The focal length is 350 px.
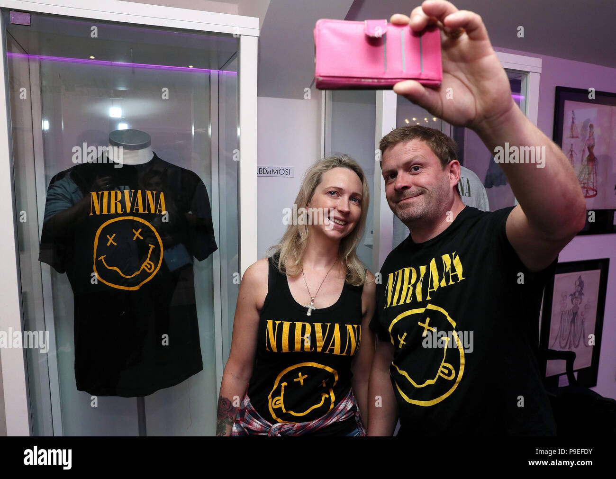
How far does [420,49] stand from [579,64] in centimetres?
243

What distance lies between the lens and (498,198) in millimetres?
1600

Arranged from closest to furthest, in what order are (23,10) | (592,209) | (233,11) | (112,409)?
(23,10), (112,409), (233,11), (592,209)

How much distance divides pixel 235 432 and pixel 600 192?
8.38 feet

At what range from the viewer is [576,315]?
2.43 meters

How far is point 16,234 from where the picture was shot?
3.91 ft

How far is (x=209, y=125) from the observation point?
1.39 m

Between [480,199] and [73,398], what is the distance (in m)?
1.90

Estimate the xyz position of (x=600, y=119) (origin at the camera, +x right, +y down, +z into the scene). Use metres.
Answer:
(1.85, -0.76, 2.21)

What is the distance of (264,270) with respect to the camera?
1.25m

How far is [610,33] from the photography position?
1.90 m

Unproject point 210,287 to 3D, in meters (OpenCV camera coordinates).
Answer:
(-0.42, 0.21, 1.49)

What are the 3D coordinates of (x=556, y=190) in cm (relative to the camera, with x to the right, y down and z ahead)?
(48, -9, 67)

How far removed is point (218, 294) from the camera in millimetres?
1499

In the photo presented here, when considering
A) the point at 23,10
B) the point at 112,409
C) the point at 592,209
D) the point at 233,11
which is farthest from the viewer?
the point at 592,209

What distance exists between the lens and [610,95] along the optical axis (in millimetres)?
2227

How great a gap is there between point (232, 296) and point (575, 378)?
249 cm

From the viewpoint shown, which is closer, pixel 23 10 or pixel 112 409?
pixel 23 10

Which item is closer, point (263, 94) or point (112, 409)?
point (112, 409)

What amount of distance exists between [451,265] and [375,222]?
0.53 m

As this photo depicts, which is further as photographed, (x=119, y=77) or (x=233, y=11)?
(x=233, y=11)

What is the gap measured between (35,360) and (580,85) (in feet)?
10.7

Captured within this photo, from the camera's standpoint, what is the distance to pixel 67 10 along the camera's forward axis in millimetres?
1150
